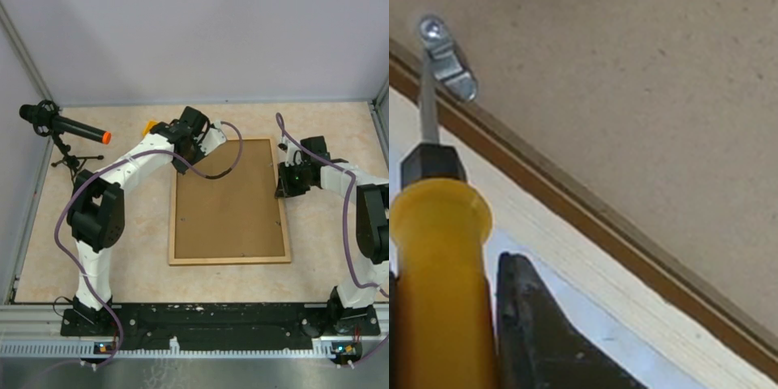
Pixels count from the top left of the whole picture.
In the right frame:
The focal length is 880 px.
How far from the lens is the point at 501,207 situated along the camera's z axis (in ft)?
0.785

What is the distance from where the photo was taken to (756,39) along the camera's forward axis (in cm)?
19.6

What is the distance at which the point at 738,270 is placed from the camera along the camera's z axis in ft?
0.747

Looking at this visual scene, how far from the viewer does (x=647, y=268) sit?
0.788 feet

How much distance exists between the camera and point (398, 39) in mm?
219

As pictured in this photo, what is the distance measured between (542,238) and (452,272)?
0.366 feet

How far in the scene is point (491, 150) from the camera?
0.749 feet

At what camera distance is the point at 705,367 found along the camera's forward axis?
0.247 metres

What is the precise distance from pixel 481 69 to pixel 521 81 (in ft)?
0.035

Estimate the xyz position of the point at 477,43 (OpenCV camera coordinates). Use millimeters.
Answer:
(-27, -37, 212)

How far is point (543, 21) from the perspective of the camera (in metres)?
0.204

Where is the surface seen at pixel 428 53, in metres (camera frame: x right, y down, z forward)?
(-0.039, -0.035, 0.214)

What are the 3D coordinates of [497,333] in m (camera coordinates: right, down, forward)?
(-0.013, 0.019, 0.124)

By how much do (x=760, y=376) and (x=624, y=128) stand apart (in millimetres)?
79

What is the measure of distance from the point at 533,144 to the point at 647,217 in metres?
0.034

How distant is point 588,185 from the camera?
0.742ft
